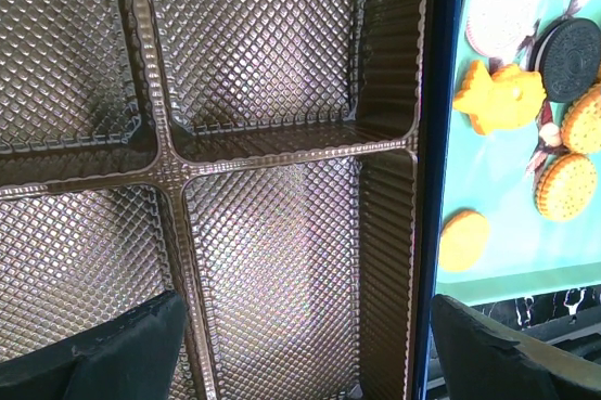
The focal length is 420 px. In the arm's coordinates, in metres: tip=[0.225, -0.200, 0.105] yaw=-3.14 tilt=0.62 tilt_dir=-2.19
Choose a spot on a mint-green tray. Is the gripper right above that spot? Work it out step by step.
Mint-green tray: at (536, 255)
Where the gripper would land: (254, 234)
Error right in the image: about 0.223 m
Error up in the image: about -0.048 m
Image right, in the arm's axes = (cos(yaw), sin(yaw)) = (cos(-3.14), sin(-3.14)) = (-1.000, -0.002)
Image up, in the arm's axes = (-sin(yaw), cos(yaw)) = (0.002, -1.000)
Move = error right * image right + error up * image up = 0.223 * (-1.000, -0.002) + (-0.048) * (0.002, -1.000) = (-0.223, 0.048) m
New position = tip + move = (0.225, -0.200) + (-0.223, 0.048) = (0.002, -0.152) m
Distance to move = sqrt((-0.223)^2 + 0.048^2) = 0.228 m
Lined up (within 0.02 m)? 0.228 >= 0.02, so no
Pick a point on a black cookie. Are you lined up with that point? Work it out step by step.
Black cookie: at (567, 56)
Where the gripper would land: (254, 234)
Error right in the image: about 0.188 m
Error up in the image: about 0.090 m
Image right, in the arm's axes = (cos(yaw), sin(yaw)) = (cos(-3.14), sin(-3.14)) = (-1.000, -0.002)
Image up, in the arm's axes = (-sin(yaw), cos(yaw)) = (0.002, -1.000)
Move = error right * image right + error up * image up = 0.188 * (-1.000, -0.002) + 0.090 * (0.002, -1.000) = (-0.188, -0.090) m
New position = tip + move = (0.225, -0.200) + (-0.188, -0.090) = (0.037, -0.290) m
Distance to move = sqrt((-0.188)^2 + (-0.090)^2) = 0.208 m
Lined up (within 0.02 m)? 0.208 >= 0.02, so no
